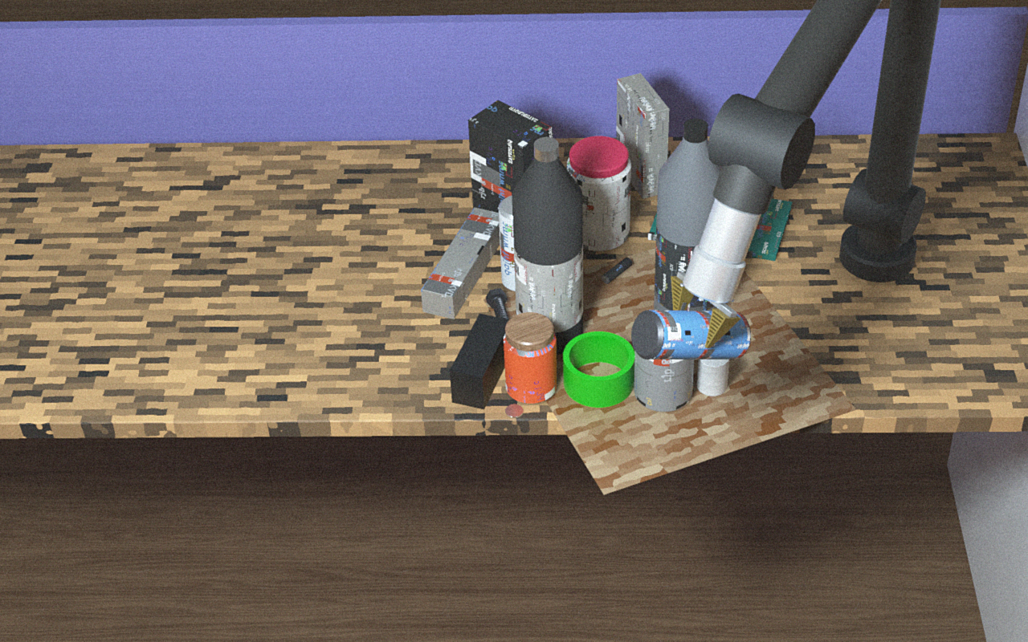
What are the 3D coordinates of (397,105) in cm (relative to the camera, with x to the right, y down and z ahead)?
(-18.3, -33.9, 276.9)

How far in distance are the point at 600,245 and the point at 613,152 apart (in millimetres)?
138

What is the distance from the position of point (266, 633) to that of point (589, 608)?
0.537 metres

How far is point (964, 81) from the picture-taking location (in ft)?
8.919

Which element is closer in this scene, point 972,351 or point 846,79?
point 972,351

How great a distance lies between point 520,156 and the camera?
7.842 feet

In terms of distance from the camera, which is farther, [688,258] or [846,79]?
[846,79]

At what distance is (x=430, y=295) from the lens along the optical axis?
2353mm

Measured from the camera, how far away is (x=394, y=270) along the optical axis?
2.446m

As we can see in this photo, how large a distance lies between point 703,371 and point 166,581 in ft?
3.941

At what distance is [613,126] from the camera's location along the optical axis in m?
2.788

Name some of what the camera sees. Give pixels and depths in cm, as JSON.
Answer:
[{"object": "block", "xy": [479, 363], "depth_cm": 221.9}, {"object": "coin", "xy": [514, 411], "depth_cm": 223.2}]

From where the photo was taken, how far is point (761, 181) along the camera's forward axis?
1.819m

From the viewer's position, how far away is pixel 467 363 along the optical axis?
7.280 ft

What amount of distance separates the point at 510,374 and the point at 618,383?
5.35 inches

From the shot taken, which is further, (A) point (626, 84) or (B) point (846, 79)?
(B) point (846, 79)

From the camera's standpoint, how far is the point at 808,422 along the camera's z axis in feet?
7.234

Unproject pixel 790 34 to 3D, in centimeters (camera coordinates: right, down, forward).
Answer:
(41.9, -43.4, 266.7)
